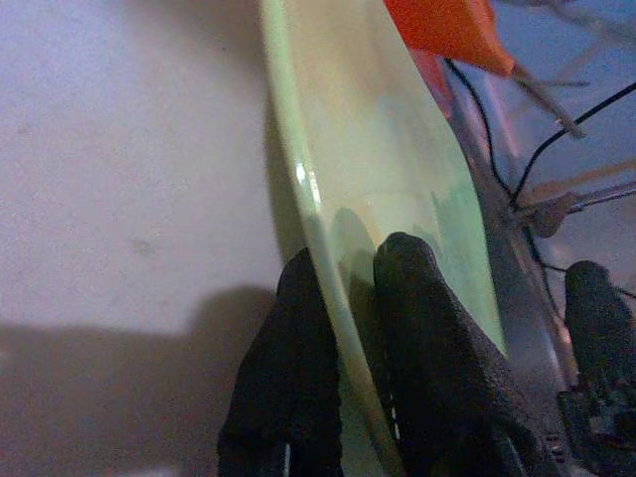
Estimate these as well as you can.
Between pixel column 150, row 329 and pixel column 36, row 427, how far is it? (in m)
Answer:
0.022
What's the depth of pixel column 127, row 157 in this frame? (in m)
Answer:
0.084
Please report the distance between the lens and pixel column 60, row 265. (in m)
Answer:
0.069
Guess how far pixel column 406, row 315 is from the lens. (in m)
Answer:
0.070
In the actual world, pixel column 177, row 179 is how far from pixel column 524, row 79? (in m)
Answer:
0.255
